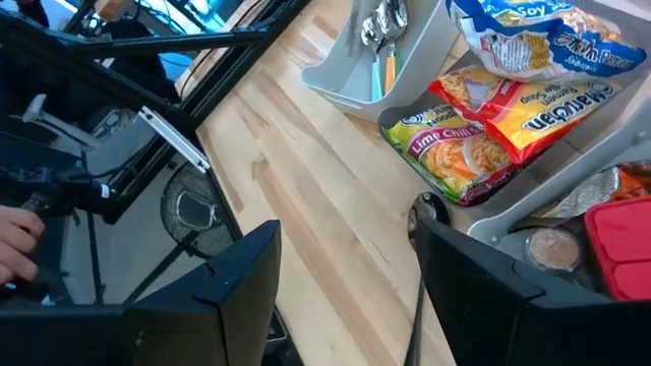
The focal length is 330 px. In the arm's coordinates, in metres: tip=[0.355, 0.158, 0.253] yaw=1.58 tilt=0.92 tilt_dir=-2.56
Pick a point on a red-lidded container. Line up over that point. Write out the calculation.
Red-lidded container: at (617, 220)
Spot straight below the gripper: (494, 283)
Error right in the image ≈ 0.090 m
Error up in the image ≈ 0.032 m
Image right, in the arm's axes = (cos(yaw), sin(yaw)) = (cos(1.58), sin(1.58)) = (-0.009, 1.000)
Image up, in the arm's axes = (-sin(yaw), cos(yaw)) = (-1.000, -0.009)
Move = error right · image right + error up · image up = 0.090 · (-0.009, 1.000) + 0.032 · (-1.000, -0.009) = (-0.033, 0.090) m
Goal = tip + move = (0.355, 0.158) + (-0.033, 0.090) = (0.322, 0.248) m
Distance to move = √((-0.033)² + 0.090²) = 0.096 m
Already lined up (within 0.02 m)? 0.096 ≥ 0.02, so no
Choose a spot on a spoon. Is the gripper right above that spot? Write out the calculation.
Spoon: at (371, 40)
Spot straight below the gripper: (494, 283)
Error right in the image ≈ -0.097 m
Error up in the image ≈ 0.328 m
Image right, in the arm's axes = (cos(yaw), sin(yaw)) = (cos(1.58), sin(1.58)) = (-0.009, 1.000)
Image up, in the arm's axes = (-sin(yaw), cos(yaw)) = (-1.000, -0.009)
Move = error right · image right + error up · image up = -0.097 · (-0.009, 1.000) + 0.328 · (-1.000, -0.009) = (-0.327, -0.100) m
Goal = tip + move = (0.355, 0.158) + (-0.327, -0.100) = (0.028, 0.058) m
Distance to move = √((-0.327)² + (-0.100)²) = 0.342 m
Lined up (within 0.02 m)? 0.342 ≥ 0.02, so no
